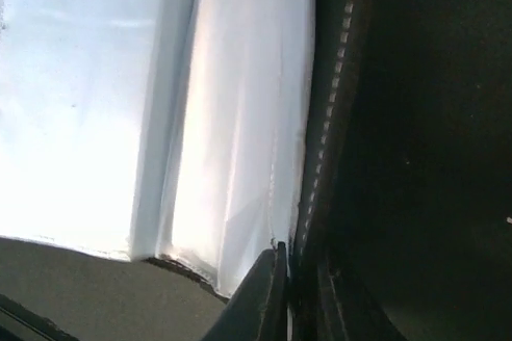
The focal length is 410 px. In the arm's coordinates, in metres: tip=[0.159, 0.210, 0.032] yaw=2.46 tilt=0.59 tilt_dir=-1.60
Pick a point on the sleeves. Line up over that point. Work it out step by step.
Sleeves: pixel (77, 85)
Where the gripper would land: (302, 269)
Offset right in the picture ~ -0.069 m
Offset up in the picture ~ 0.047 m
Picture right, in the arm's axes = (cos(yaw), sin(yaw)) = (cos(2.46), sin(2.46)) = (-0.777, 0.630)
Picture up, in the arm's axes = (-sin(yaw), cos(yaw)) = (-0.630, -0.777)
Move = offset right * picture right + offset up * picture up = -0.069 * (-0.777, 0.630) + 0.047 * (-0.630, -0.777) = (0.024, -0.080) m
Target = tip + move = (0.159, 0.210) + (0.024, -0.080) = (0.183, 0.130) m
Distance to move = sqrt(0.024**2 + (-0.080)**2) = 0.084 m
Lined up to begin with (within 0.02 m)? 0.084 >= 0.02, so no
